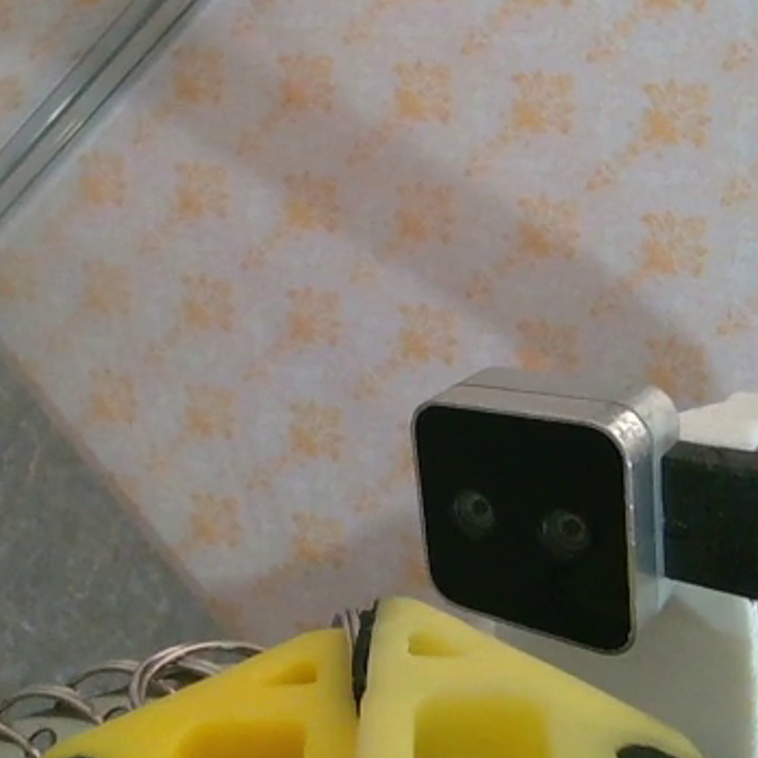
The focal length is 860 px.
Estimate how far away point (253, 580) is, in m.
0.74
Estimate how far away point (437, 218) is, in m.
0.67
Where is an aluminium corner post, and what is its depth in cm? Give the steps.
Pixel: (133, 42)
Edges: (120, 11), (162, 49)
Apparent size = sqrt((162 - 120)^2 + (49 - 11)^2) = 57 px
True size: about 4.3 cm
Depth = focal length * true size / apparent size = 860 * 4.3 / 57 = 64.9 cm
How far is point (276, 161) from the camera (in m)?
0.69
